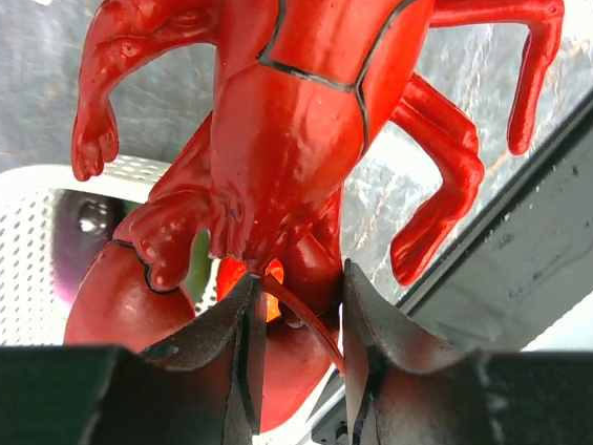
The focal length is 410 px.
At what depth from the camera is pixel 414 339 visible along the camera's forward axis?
3.09 inches

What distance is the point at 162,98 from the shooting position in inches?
10.97

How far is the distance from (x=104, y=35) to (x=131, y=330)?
0.081 metres

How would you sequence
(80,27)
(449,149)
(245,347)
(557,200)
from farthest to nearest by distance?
(557,200) → (80,27) → (449,149) → (245,347)

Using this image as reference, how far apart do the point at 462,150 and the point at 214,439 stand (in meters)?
0.100

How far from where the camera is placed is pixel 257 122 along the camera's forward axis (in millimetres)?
99

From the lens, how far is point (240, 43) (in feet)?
0.319

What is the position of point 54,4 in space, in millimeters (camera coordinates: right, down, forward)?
(-148, -133, 252)

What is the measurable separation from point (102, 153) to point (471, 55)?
229 millimetres

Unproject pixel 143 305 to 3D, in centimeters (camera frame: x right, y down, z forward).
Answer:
(-4.5, 2.4, 12.2)

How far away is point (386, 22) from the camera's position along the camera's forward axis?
0.091 meters

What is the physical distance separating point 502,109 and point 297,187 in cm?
22.5

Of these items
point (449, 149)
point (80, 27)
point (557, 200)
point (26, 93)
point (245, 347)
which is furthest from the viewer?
point (557, 200)

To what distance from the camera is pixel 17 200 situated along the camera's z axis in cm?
25.5

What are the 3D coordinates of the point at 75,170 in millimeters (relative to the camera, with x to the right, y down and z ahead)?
(-68, -16, 127)

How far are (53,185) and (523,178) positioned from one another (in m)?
0.306

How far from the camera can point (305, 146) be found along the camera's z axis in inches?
3.95

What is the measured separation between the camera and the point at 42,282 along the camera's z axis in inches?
13.02

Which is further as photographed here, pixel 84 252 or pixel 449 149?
pixel 84 252

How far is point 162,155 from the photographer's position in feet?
0.987

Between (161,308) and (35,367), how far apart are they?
92 millimetres

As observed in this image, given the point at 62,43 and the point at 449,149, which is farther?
the point at 62,43

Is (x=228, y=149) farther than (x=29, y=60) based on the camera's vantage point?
No
